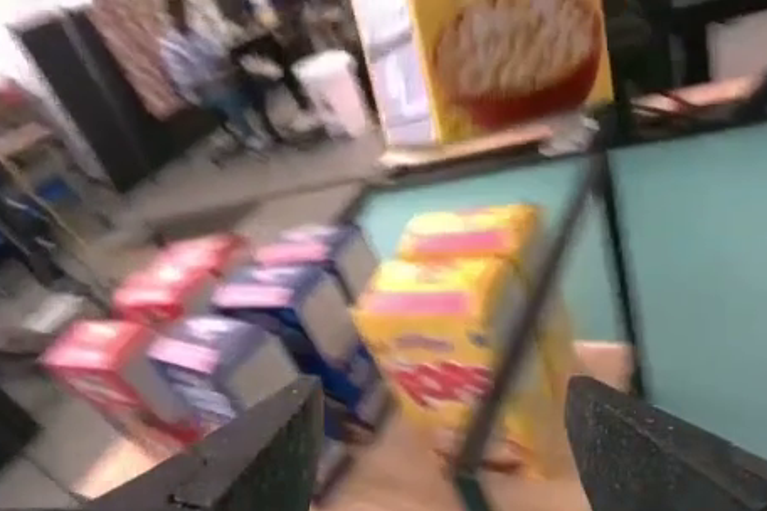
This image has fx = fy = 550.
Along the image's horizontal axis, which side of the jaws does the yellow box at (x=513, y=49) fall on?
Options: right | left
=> right
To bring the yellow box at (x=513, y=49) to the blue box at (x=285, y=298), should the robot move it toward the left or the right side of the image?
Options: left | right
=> left
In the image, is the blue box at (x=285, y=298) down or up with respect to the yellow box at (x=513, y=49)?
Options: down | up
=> down
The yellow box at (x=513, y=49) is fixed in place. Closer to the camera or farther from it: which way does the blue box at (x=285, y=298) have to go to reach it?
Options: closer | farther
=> closer
